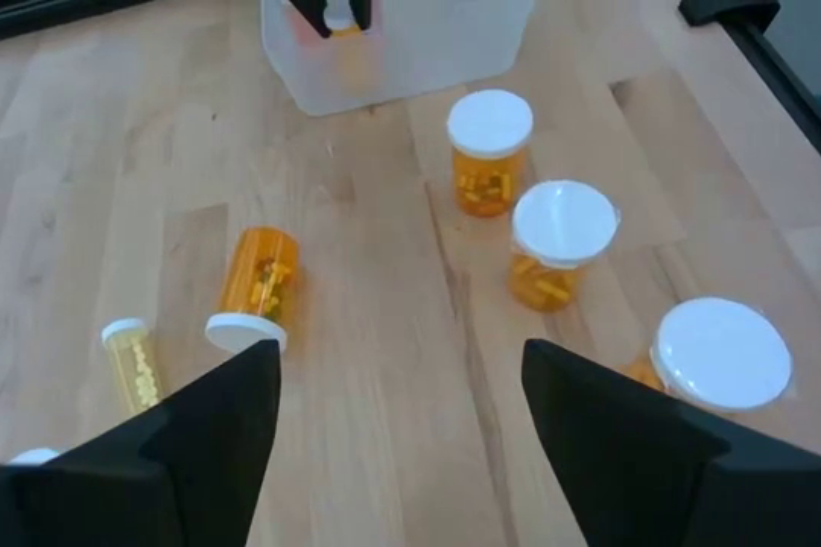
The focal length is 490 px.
The camera sees the round white cap seen at (488, 120) at a depth of 0.26 m.
Measured in the wrist cam image, the round white cap seen at (488, 120)'s vertical distance from the end effector's aim line is 0.04 m up.
Aiming the tool tip at the translucent white-capped pill bottle seen at (566, 218) without moving forward requires 0.08 m to the right and 0.00 m up.
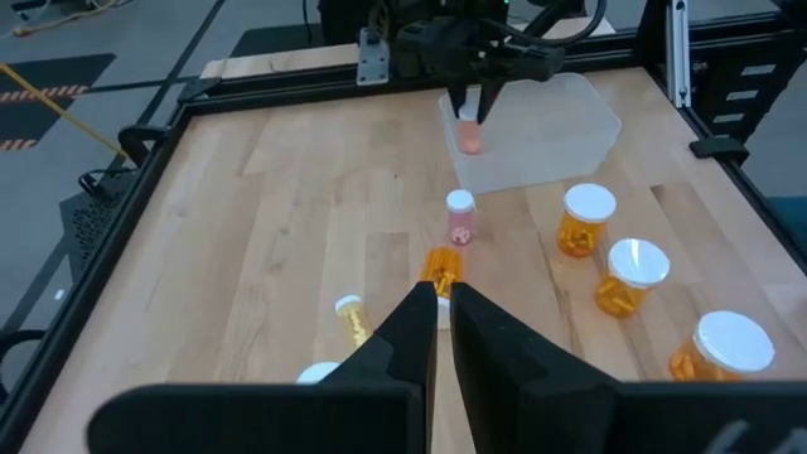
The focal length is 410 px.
The camera sees the small pinkish bottle seen at (460, 206) at a depth of 0.40 m.
Measured in the wrist cam image, the big white cap seen at (733, 341)'s vertical distance from the end effector's aim line is 0.11 m down.
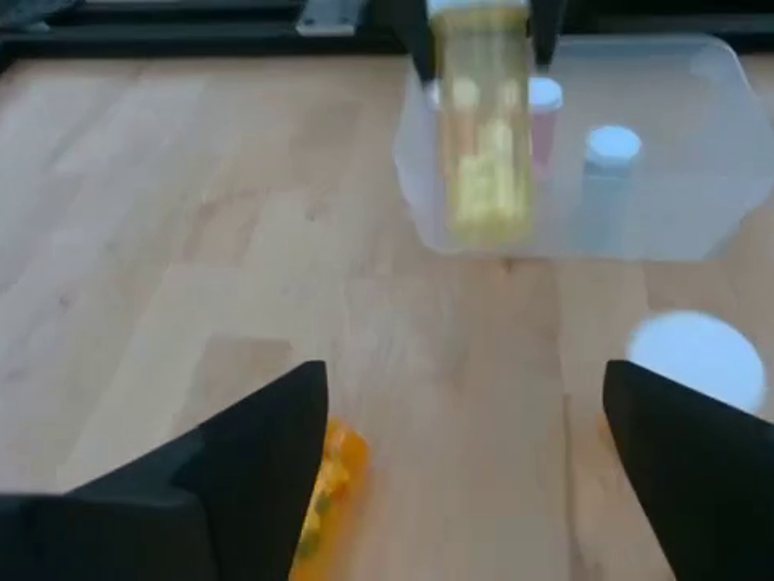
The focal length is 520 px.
The camera sees the round white cap seen at (687, 346) at a depth of 0.19 m.
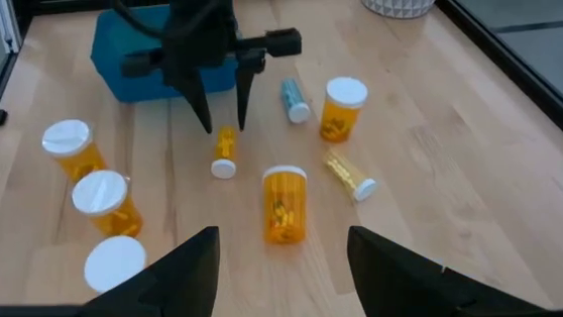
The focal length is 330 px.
The camera sees the white cap seen at (116, 259) at a depth of 0.24 m.
